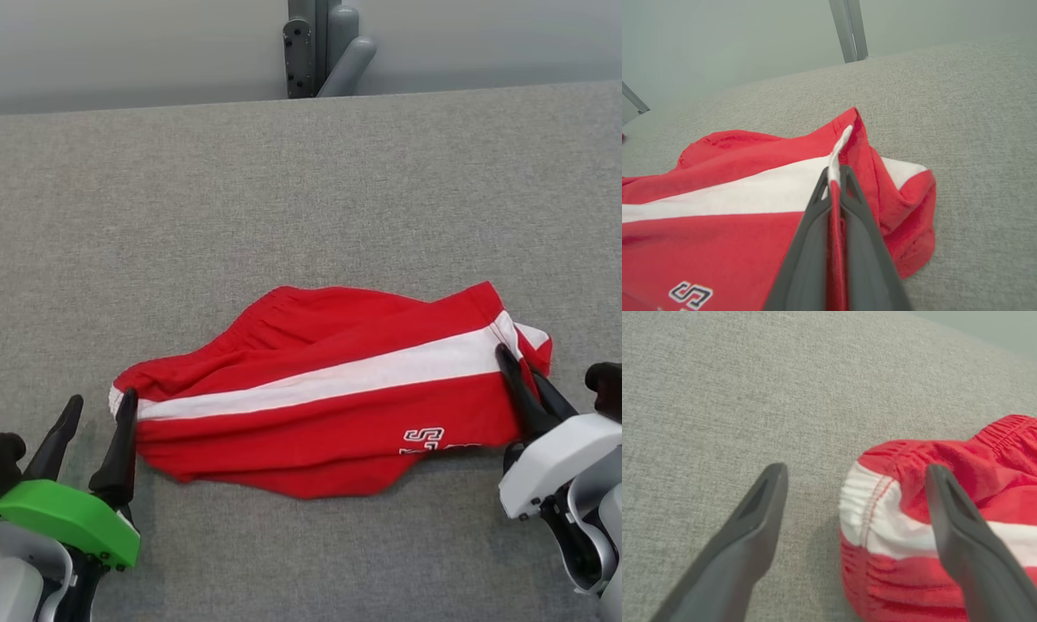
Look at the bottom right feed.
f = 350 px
Of point (930, 414) and point (769, 619), the lower depth value goes to point (769, 619).
From point (930, 414) to point (769, 619) it is 0.157 m.
The real-world distance between point (850, 389) and point (991, 377) is approximately 0.158 m.
Straight-line distance, point (868, 571) to point (831, 326): 0.193 m.
For point (868, 571) versus point (850, 389), closer to the camera is point (868, 571).
Of point (991, 377) and point (682, 550), the more distant from the viewpoint is point (991, 377).
Point (831, 326) has a depth from the camera of 0.250 m.
